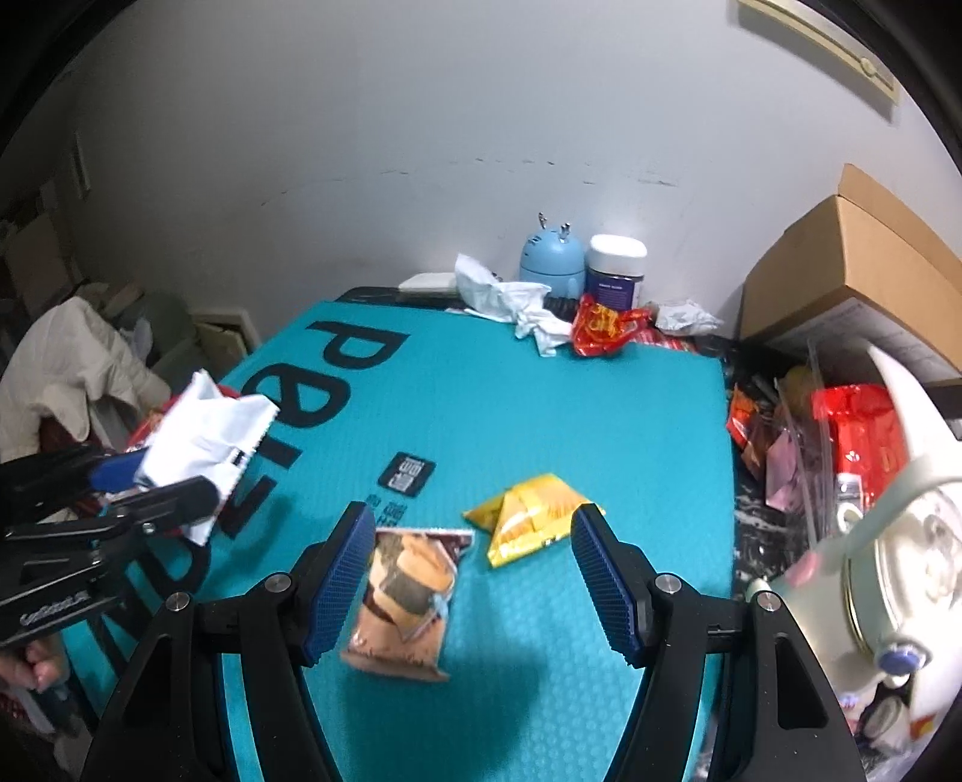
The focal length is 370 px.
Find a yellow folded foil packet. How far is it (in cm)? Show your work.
Pixel: (530, 524)
Edge pixels: (514, 485), (545, 546)
Size in pixels = √((545 - 514)² + (546 - 485)²) = 68 px
True size ≈ 4.2 cm
Distance = focal length × true size / size in pixels = 370 × 4.2 / 68 = 22.9 cm
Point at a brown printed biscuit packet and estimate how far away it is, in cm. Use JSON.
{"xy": [403, 602], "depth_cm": 19.7}
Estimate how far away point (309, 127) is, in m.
0.425
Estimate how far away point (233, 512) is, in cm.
27.3
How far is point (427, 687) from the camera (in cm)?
17.3
